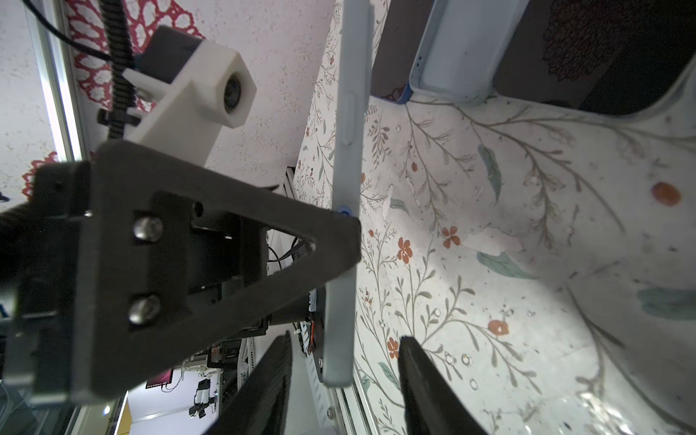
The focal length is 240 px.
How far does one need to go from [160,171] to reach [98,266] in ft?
0.091

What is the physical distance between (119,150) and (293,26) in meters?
0.473

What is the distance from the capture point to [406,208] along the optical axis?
20.1cm

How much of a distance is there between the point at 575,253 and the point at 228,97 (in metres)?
0.182

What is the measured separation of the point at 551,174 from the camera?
4.53 inches

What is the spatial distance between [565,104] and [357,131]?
0.310 ft

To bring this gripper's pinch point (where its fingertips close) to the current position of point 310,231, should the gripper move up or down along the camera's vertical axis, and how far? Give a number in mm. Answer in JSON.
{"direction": "up", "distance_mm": 44}

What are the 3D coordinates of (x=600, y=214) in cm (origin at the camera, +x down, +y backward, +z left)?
(0.1, -9.9, -10.4)

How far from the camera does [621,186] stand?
0.310 ft

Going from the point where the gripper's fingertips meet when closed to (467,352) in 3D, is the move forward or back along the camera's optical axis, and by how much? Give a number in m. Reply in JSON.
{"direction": "forward", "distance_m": 0.051}

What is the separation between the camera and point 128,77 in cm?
12.2

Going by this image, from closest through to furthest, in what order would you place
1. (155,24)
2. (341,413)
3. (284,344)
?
1. (284,344)
2. (341,413)
3. (155,24)

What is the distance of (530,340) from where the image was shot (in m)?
0.117

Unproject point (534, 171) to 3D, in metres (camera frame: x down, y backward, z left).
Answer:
(-0.019, -0.122, -0.094)

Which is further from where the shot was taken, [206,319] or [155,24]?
[155,24]

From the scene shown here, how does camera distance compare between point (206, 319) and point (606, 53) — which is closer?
point (206, 319)

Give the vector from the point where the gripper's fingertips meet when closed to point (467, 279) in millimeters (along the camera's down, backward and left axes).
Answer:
(-12, -54, -75)

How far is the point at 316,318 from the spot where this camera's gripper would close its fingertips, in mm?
243

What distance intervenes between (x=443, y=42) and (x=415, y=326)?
0.643 feet

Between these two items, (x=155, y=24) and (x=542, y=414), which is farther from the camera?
(x=155, y=24)

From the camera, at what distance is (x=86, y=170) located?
0.079m

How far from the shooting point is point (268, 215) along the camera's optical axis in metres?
0.081

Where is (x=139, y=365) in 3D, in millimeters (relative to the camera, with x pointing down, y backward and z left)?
(38, -63, 54)

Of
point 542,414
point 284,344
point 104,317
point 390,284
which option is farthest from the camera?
point 390,284

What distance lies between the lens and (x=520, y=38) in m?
0.124

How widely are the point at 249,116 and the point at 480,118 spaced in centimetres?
45.7

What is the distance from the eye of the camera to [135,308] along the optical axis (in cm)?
6.7
